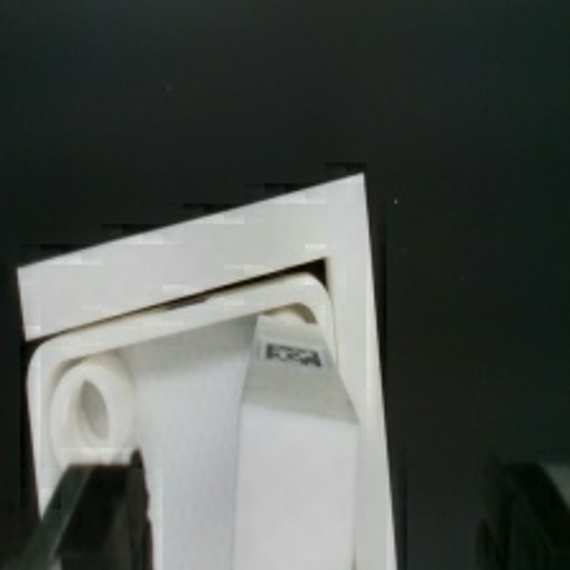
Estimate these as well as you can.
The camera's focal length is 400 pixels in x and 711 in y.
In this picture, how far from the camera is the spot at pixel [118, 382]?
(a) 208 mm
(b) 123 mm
(a) 208 mm
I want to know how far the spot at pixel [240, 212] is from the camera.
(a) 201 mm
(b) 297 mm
(a) 201 mm
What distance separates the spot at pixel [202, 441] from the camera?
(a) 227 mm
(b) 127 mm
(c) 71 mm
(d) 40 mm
(a) 227 mm
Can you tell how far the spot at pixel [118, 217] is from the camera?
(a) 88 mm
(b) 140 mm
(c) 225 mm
(c) 225 mm
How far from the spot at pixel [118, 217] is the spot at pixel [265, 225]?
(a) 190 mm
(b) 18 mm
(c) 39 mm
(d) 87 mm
(d) 87 mm
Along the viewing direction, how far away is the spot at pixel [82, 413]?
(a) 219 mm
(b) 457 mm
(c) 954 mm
(a) 219 mm
